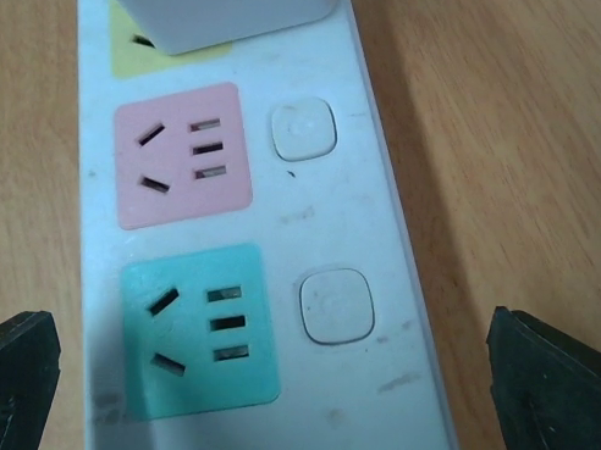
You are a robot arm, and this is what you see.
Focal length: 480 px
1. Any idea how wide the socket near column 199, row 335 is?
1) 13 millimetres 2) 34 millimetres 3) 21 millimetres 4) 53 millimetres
2) 34 millimetres
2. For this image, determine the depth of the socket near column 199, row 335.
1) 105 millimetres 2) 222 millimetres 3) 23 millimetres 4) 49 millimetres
1) 105 millimetres
